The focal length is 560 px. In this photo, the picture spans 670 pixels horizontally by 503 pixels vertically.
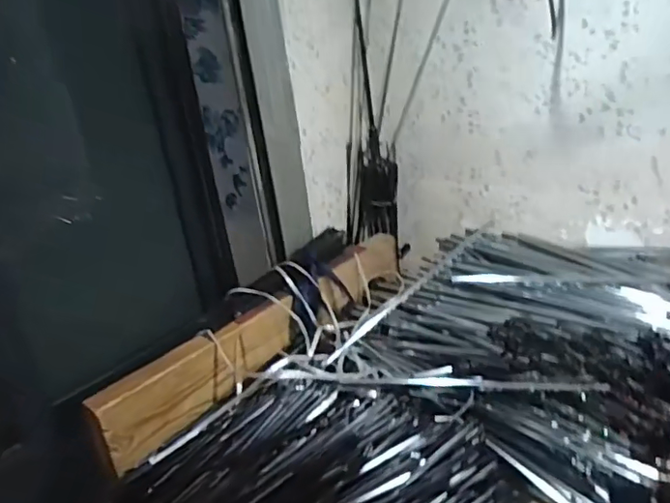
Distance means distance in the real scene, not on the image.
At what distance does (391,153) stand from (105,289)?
948mm

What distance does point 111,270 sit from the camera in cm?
155.6

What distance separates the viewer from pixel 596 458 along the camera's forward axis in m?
0.596

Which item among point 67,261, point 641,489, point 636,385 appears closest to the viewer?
point 641,489

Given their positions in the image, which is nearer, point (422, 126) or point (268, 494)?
point (268, 494)

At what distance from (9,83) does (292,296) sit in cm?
93.8

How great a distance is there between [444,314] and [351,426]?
26.7 centimetres

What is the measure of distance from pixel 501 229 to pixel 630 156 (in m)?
0.234

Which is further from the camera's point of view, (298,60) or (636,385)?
(298,60)

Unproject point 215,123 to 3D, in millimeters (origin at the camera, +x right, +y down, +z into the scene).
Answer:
(-214, -229, 1000)

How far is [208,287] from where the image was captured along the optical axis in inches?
46.50

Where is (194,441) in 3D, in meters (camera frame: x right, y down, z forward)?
(-0.171, 0.232, 0.684)

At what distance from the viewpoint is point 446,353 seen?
80.2 centimetres

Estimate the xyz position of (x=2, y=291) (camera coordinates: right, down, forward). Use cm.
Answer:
(-69.0, 8.3, 116.1)

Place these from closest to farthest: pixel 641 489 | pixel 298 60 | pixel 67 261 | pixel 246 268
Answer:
pixel 641 489 → pixel 298 60 → pixel 246 268 → pixel 67 261

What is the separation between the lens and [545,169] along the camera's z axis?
0.857m

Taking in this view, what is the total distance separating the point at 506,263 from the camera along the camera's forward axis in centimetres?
85.9

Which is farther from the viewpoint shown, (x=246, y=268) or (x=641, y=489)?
(x=246, y=268)

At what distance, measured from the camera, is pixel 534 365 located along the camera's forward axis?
630 millimetres

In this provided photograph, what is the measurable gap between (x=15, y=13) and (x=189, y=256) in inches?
27.71

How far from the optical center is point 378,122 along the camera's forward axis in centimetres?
98.8

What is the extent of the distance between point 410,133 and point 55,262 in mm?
920

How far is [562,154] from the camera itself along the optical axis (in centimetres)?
83.3
